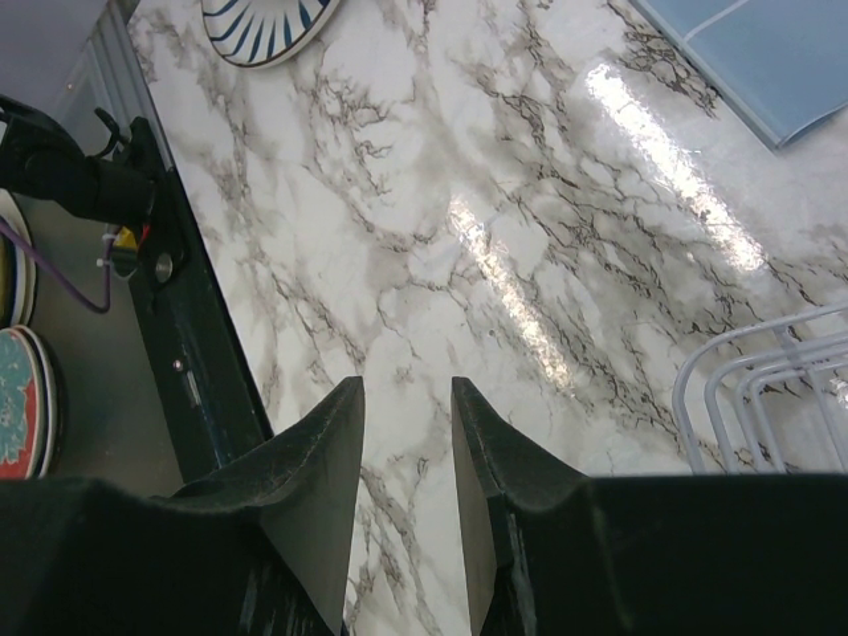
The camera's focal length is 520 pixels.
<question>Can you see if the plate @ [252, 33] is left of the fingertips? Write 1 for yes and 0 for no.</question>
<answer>1</answer>
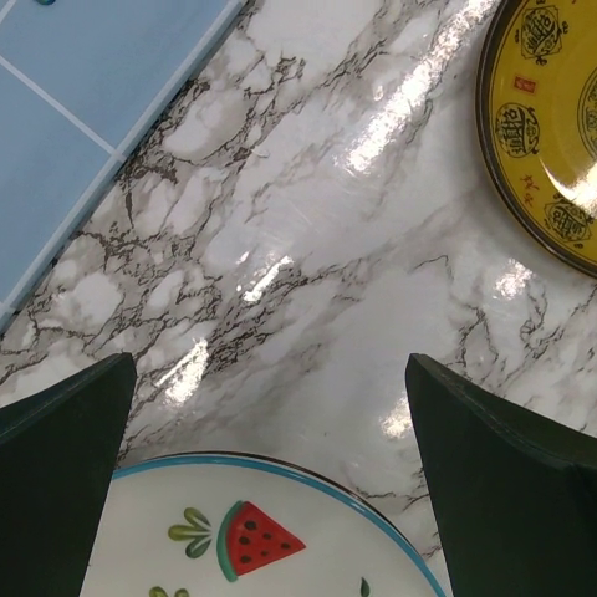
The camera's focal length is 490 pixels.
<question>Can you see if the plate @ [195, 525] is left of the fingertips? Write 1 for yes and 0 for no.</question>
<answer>1</answer>
